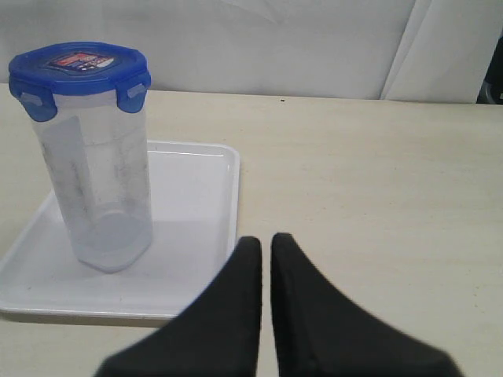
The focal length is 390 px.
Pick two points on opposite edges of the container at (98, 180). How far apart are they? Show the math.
Real size ≈ 18.5 cm
Opposite edges: (78, 41), (83, 263)
Apparent size = √((83 - 78)² + (263 - 41)²) = 222 px
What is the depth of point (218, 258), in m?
0.37
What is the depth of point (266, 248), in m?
0.38
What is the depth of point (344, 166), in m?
0.52
